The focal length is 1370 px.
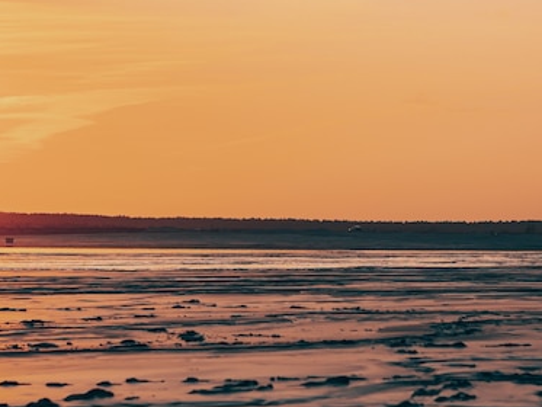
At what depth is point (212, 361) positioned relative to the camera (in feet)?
85.7

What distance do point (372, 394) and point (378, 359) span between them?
5.18 metres

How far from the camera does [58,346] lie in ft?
95.0

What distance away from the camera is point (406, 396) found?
21189mm

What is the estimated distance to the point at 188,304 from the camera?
4268cm

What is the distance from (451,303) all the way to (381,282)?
1427 centimetres

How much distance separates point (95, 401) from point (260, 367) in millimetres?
5304

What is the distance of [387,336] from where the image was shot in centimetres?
3178

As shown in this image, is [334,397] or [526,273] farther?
[526,273]

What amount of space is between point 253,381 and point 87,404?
3.62 metres

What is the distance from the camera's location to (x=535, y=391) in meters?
21.7

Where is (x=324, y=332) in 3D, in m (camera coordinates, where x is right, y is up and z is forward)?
(1.29, -3.08, 32.79)

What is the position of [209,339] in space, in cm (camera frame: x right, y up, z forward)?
(-136, -304, 3061)

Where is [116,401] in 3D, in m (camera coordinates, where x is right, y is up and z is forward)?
(-2.30, -2.96, 20.44)

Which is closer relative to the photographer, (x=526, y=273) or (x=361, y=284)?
(x=361, y=284)

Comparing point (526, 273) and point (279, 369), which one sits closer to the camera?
point (279, 369)

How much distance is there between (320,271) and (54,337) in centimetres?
4008

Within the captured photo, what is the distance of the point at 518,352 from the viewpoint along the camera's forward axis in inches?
1100

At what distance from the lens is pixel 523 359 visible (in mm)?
26535

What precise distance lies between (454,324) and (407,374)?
11.2 meters

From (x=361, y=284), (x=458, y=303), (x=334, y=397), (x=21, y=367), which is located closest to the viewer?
(x=334, y=397)

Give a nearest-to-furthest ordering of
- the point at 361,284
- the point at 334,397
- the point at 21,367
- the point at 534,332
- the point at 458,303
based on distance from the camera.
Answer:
the point at 334,397, the point at 21,367, the point at 534,332, the point at 458,303, the point at 361,284

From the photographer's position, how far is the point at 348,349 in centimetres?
2852
